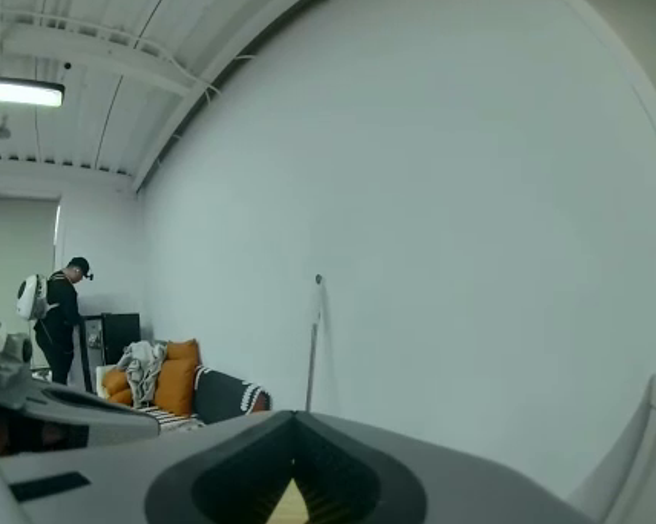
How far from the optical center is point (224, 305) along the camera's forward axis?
45.34 inches

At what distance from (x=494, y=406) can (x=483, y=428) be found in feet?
0.224

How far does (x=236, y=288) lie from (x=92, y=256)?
2337 millimetres

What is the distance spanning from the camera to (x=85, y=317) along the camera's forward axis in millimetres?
1269

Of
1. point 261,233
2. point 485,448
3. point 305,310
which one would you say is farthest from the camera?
point 261,233

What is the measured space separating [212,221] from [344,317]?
1.019 metres

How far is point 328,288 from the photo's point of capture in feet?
2.599

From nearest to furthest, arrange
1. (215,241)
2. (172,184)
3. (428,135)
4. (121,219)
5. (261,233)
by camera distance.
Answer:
(428,135) < (261,233) < (215,241) < (172,184) < (121,219)

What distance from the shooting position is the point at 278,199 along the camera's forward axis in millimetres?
977

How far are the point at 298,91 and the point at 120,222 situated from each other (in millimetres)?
2689

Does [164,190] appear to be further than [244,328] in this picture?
Yes

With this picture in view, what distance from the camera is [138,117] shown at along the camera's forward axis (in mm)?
1581

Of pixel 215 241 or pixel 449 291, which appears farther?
pixel 215 241

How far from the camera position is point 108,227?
2098 mm

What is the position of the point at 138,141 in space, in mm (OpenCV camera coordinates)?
(-1891, -1339, 1881)

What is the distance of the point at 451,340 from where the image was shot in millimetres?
557

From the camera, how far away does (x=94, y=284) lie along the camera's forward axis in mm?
1852

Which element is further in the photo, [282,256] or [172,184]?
[172,184]

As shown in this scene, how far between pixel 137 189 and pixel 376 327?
331.0 cm

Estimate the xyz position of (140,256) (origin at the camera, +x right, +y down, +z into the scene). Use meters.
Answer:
(-2.282, -0.147, 2.349)

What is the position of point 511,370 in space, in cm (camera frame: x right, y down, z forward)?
(46.0, 24.4, 46.1)

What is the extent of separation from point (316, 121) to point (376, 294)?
28.32 inches

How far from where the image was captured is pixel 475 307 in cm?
53.6
